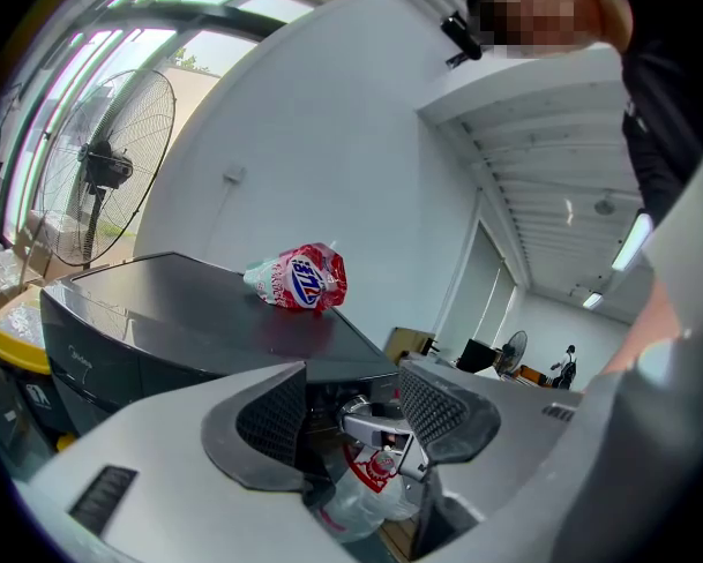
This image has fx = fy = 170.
A string stretched from the spot at column 349, row 135 to the spot at column 419, row 177 would measure 0.62 m.
The 3D distance between the spot at column 420, row 322 and the spot at column 323, row 279 comes to 1.36 m.
Between the spot at column 348, row 419 and the spot at column 349, row 135, the one closer to the camera is the spot at column 348, row 419.
The spot at column 419, row 177 has a depth from the camera of 1.16 m.
In camera coordinates, the spot at column 420, row 322 has a depth of 1.54 m.
Between the spot at column 323, row 279 and the spot at column 380, row 247, the more distant from the lens is the spot at column 380, row 247.
In this image, the depth of the spot at column 357, row 212 is roughly 1.01 m.
